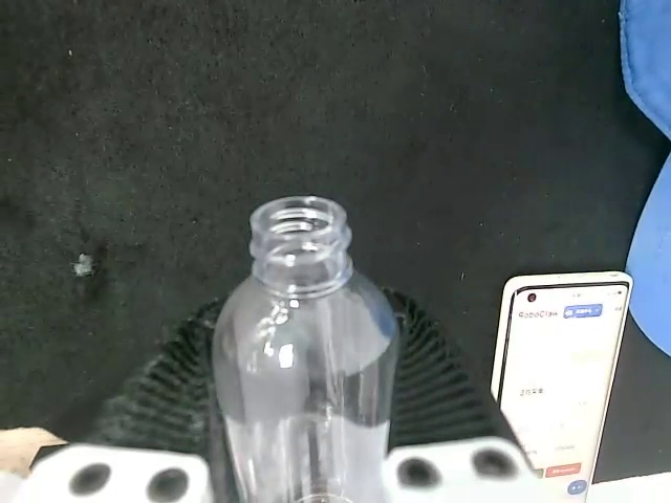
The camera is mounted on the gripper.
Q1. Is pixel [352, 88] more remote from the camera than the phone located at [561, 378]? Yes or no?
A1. No

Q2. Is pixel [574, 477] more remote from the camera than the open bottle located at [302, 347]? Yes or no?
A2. Yes

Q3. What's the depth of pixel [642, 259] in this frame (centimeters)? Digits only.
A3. 25.9

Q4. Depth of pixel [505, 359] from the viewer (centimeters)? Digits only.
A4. 26.0

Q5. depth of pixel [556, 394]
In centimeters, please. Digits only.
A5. 27.3

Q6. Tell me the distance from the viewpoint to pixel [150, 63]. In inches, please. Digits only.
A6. 7.6

